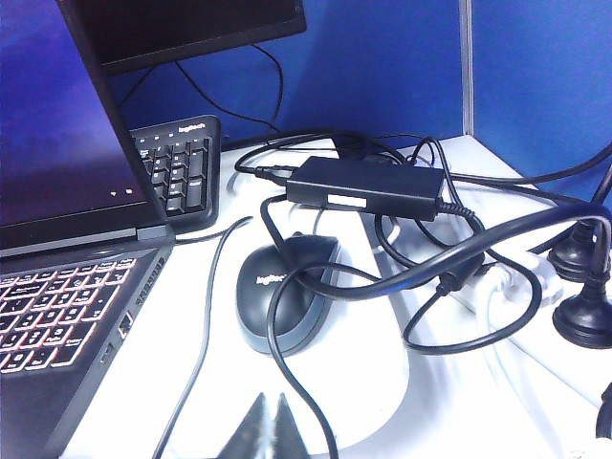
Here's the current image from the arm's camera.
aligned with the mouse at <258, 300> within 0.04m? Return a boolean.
False

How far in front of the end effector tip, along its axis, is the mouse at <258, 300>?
0.133m ahead.

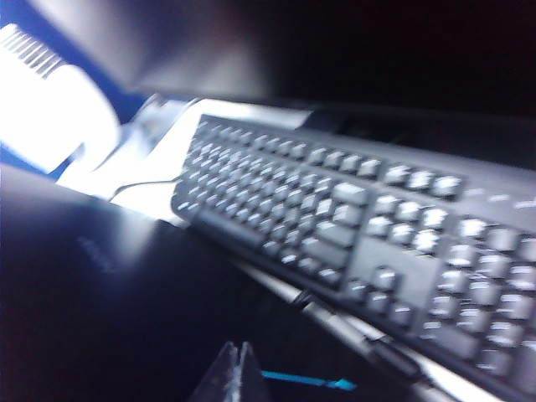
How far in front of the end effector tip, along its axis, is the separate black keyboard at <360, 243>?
0.175m ahead.

